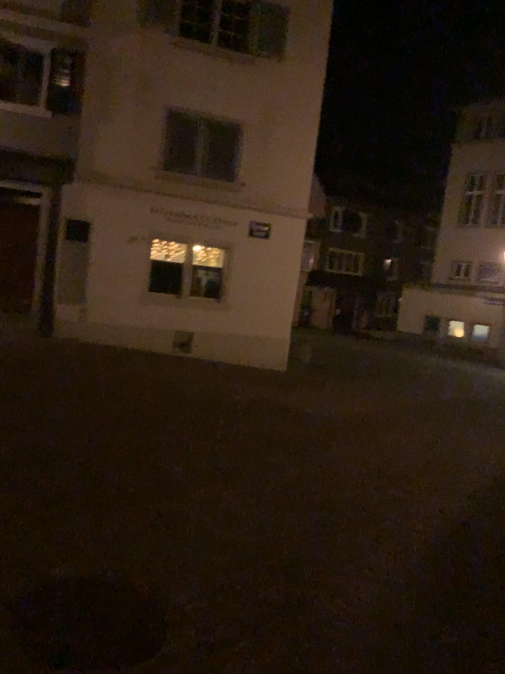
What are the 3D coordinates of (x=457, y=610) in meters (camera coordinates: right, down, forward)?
(1.25, 1.71, 3.41)

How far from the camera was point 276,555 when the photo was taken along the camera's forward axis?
369cm

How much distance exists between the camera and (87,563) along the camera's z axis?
3.11m

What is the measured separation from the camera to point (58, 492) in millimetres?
3953

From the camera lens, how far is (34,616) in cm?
259

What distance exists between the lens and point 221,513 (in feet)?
13.7

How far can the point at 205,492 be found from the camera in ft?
14.8

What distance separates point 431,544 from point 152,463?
237 cm

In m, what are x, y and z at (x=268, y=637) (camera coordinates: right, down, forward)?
(0.08, 1.52, 2.79)

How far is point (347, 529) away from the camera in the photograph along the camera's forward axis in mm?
4359

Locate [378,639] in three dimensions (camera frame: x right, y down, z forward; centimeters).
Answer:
(68, 165, 299)

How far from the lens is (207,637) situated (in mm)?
2701

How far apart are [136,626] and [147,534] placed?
3.12 ft

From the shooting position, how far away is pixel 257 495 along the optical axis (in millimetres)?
4676
